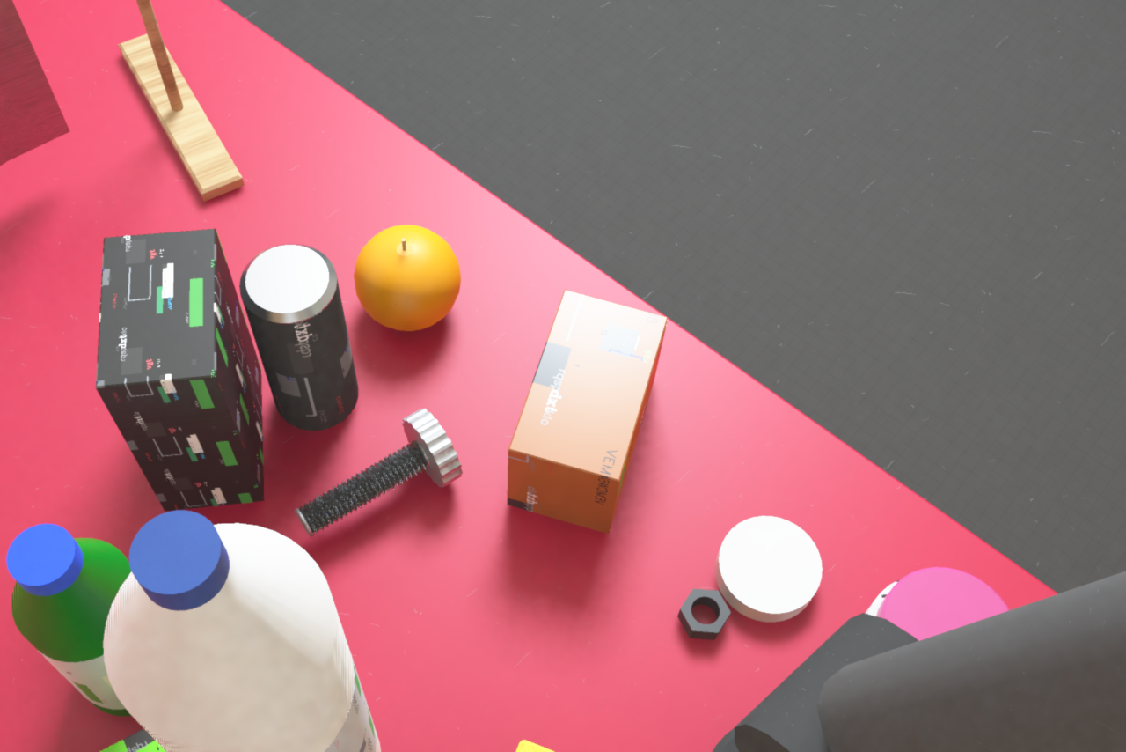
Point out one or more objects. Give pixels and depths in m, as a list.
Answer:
- cap [768,569]: 0.740 m
- box [584,411]: 0.718 m

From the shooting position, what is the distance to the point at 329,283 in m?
0.686

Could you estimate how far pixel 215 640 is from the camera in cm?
43.9

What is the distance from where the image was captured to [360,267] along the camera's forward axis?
79.3cm

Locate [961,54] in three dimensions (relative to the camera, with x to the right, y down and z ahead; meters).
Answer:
(0.582, -0.469, 1.825)

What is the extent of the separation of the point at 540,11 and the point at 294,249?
1229mm

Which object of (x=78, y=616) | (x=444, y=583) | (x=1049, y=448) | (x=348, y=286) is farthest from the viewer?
(x=1049, y=448)

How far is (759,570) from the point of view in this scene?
0.739 meters

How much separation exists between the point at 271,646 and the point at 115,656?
61mm

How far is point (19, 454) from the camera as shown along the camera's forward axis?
772 mm

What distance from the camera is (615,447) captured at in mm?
708

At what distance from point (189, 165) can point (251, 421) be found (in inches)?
9.16

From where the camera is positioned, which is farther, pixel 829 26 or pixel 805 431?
pixel 829 26

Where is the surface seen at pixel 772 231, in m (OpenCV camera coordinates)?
(0.276, -0.190, 1.648)

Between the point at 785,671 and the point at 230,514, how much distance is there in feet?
1.127

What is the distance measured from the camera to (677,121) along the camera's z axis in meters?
1.735

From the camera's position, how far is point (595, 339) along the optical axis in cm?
74.3

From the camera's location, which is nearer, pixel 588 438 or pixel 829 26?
pixel 588 438
